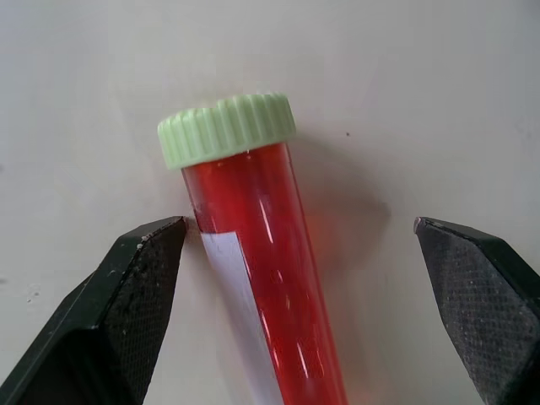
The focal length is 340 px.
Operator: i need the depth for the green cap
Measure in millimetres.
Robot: 77 millimeters
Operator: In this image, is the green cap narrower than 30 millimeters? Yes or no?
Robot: yes
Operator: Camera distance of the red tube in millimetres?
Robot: 80 millimeters
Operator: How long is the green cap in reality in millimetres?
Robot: 34 millimeters
